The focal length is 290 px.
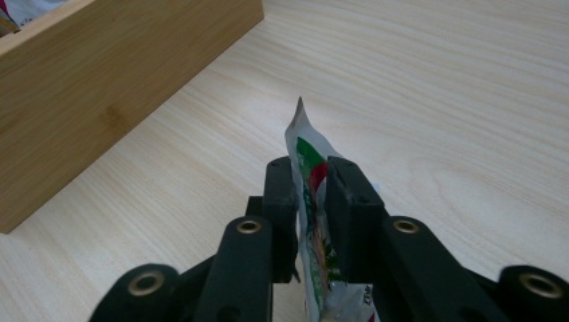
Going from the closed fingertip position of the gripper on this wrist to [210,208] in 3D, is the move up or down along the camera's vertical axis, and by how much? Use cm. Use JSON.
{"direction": "down", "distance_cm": 1.9}

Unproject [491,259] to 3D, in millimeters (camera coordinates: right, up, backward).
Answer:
(94, -45, -131)

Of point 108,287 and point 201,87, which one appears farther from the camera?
point 201,87

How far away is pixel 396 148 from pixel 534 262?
0.263 feet

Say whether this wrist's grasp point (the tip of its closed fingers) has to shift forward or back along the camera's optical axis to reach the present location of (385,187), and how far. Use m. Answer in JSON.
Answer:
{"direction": "forward", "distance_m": 0.043}

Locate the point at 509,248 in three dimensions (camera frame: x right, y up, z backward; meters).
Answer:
(0.104, -0.041, -0.133)

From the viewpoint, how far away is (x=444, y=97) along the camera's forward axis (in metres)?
0.183

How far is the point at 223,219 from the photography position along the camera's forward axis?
15.4 cm

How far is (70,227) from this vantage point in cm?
15.9

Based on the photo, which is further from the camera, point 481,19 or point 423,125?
point 481,19

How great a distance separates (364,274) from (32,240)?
0.579 ft

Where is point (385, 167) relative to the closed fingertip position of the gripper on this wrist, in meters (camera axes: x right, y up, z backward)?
(0.047, 0.003, -0.049)

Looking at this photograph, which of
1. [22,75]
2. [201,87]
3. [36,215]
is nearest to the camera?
[22,75]

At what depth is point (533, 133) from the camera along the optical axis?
0.164 meters

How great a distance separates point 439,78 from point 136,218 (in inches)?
8.09

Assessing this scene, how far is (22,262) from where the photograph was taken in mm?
150

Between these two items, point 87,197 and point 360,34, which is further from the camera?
point 360,34

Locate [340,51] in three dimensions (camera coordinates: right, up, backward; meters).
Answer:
(0.042, 0.081, -0.215)

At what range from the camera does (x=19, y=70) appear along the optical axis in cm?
13.0

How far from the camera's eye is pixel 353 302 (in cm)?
9.5

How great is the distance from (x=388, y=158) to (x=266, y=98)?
0.088m

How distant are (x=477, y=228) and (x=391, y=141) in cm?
6.1

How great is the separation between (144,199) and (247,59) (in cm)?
12.4

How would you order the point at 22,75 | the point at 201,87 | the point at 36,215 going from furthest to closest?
the point at 201,87, the point at 36,215, the point at 22,75

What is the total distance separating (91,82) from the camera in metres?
0.158

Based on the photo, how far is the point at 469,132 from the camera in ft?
0.552

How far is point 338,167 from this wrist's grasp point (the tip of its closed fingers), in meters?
0.025
